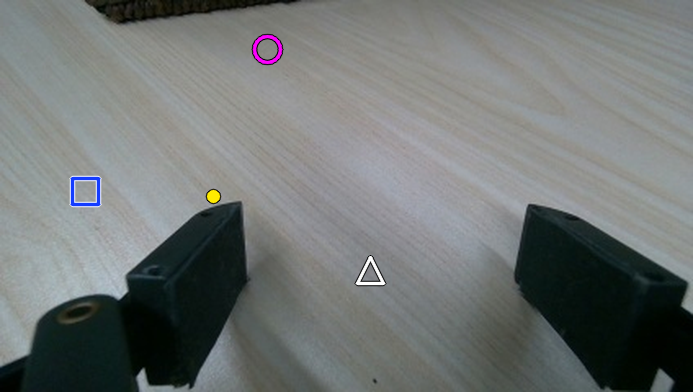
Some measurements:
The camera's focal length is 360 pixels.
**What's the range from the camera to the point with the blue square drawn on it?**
116 millimetres

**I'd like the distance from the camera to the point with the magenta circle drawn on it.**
150 millimetres

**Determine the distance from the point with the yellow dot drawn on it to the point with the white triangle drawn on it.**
56 millimetres

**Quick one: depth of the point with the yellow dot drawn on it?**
115 millimetres

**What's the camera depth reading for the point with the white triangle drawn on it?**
103 millimetres

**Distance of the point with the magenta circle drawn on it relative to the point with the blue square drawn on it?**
87 millimetres

